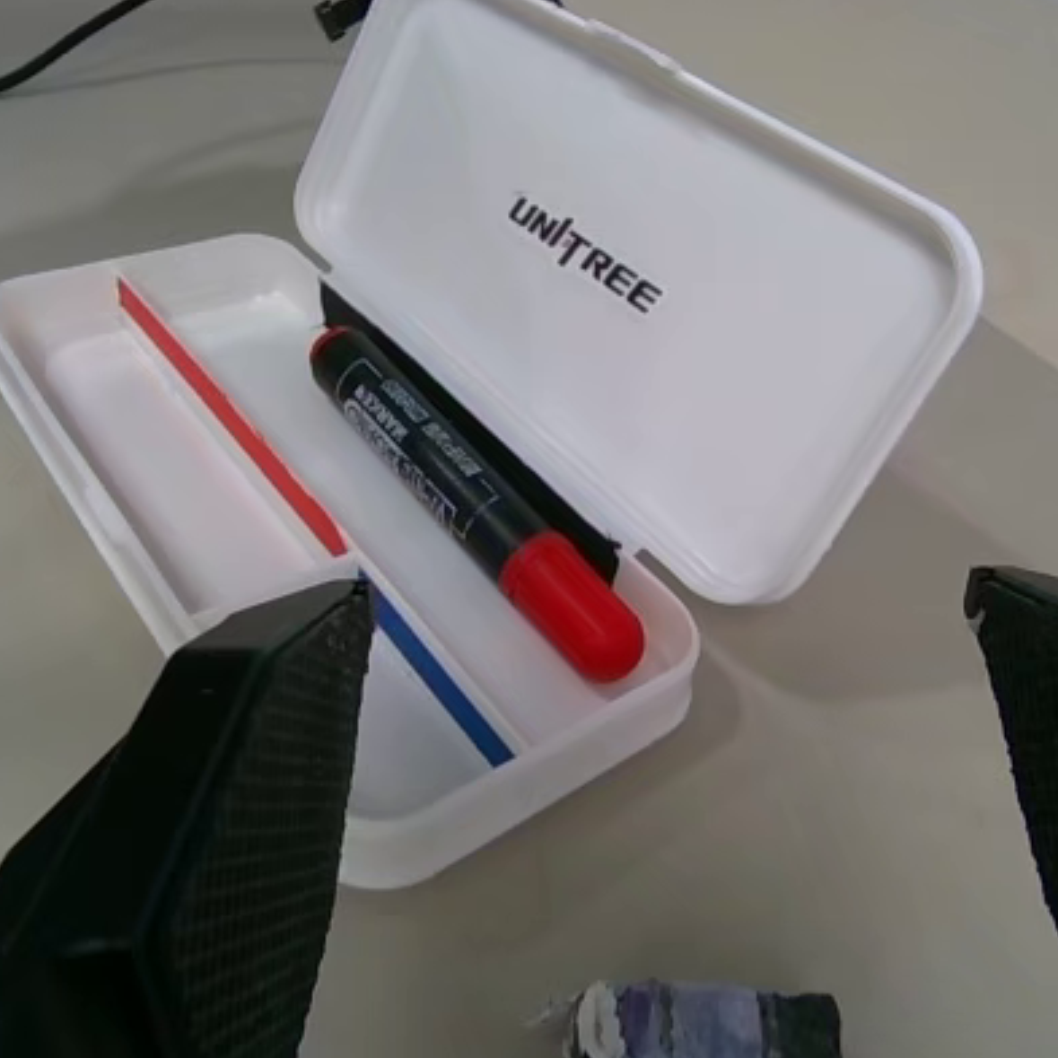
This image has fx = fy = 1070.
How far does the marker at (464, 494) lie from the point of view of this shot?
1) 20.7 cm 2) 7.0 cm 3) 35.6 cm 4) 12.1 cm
1)
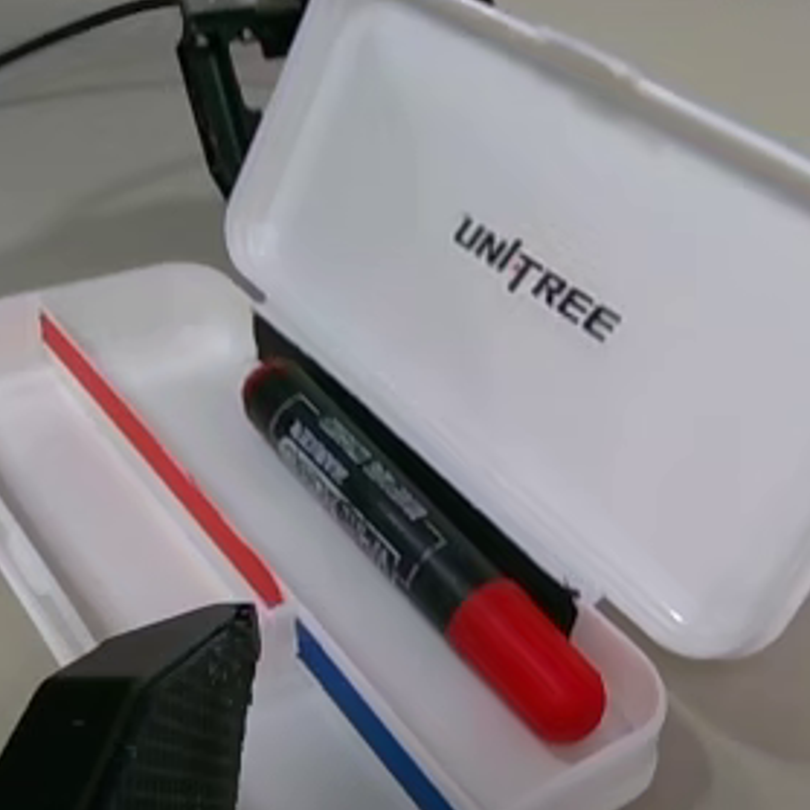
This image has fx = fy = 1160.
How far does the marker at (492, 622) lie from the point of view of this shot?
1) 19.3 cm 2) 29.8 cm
1)
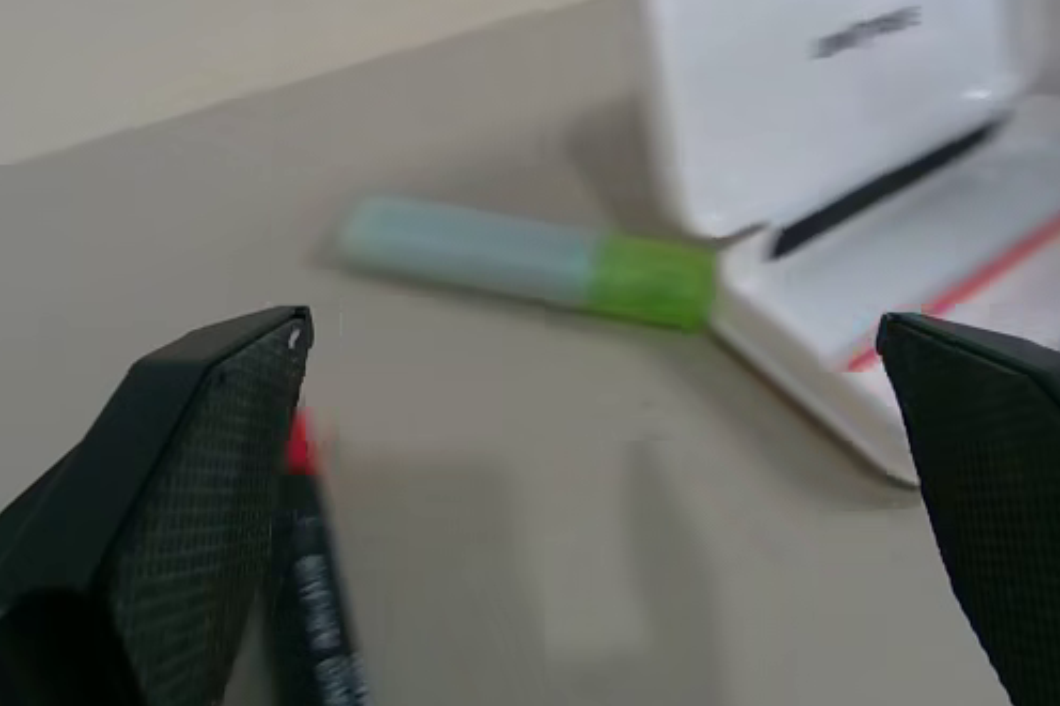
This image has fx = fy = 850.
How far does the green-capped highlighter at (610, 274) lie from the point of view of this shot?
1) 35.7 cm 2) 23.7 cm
2)
